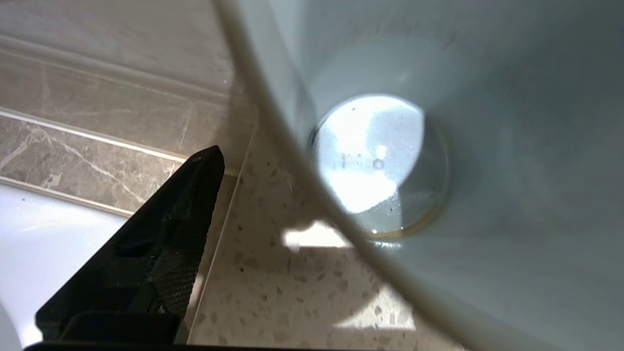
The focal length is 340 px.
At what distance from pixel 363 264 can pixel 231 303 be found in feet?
0.170

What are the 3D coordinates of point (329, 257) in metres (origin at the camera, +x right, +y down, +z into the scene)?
(0.007, 0.032, 0.128)

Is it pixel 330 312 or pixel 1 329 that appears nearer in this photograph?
pixel 330 312

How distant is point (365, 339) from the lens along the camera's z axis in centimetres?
12.3

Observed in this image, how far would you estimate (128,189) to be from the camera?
400 mm

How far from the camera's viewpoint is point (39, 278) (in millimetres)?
347

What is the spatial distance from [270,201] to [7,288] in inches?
15.03

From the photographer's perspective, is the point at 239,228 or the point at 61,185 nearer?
the point at 239,228

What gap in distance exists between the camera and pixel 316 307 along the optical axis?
125mm

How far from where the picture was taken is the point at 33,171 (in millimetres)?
402

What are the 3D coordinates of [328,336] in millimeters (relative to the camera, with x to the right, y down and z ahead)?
(6, 60, 123)

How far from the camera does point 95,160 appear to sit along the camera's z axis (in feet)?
1.331

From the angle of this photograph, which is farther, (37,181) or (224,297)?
(37,181)

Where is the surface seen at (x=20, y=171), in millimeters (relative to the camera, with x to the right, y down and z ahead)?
(-347, -4, 401)

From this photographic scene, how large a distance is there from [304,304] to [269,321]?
14mm

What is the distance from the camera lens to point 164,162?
0.405 m

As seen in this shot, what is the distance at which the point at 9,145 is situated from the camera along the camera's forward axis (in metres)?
0.407

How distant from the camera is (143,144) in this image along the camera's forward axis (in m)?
0.407

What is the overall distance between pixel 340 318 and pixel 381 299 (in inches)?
0.67

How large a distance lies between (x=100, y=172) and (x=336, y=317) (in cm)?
38.7
